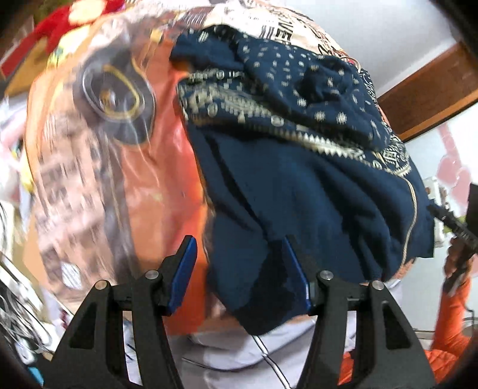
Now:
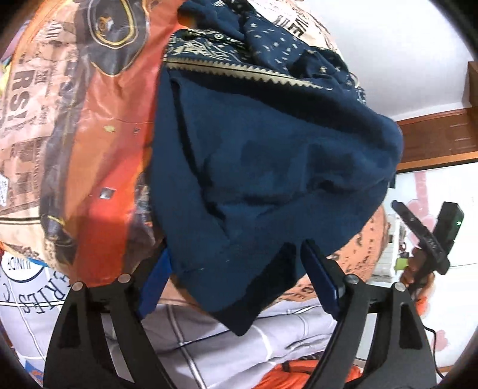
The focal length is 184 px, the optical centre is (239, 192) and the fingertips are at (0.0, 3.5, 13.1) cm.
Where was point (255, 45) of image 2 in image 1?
[259, 77]
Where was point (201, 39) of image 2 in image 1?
[205, 83]
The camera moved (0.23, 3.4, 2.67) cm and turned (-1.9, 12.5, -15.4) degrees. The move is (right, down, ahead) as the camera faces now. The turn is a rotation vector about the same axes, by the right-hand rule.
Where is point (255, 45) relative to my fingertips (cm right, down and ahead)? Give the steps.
Match in image 1: (259, 77)
Lens distortion: too large to triangulate
Depth by eye ≈ 17.8 cm
Right of the camera ≈ 2.0 cm
Down from the camera ≈ -18.7 cm
From the fingertips = (right, down, depth) - fingertips = (2.0, -18.7, 17.8) - (0.0, 3.5, 13.1) = (2.0, -22.2, 4.7) cm
Is that point where the fingertips would close? no
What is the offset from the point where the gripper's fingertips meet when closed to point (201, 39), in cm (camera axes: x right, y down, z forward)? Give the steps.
Match in image 1: (205, 83)
Lens distortion: too large to triangulate
Depth by eye ≈ 18.2 cm
Right of the camera ≈ -5.3 cm
Down from the camera ≈ -21.0 cm
From the fingertips = (right, down, depth) - fingertips = (-5.3, -21.0, 18.2) - (0.0, 3.5, 13.1) = (-5.3, -24.5, 5.1) cm
Is that point where the fingertips would close? no
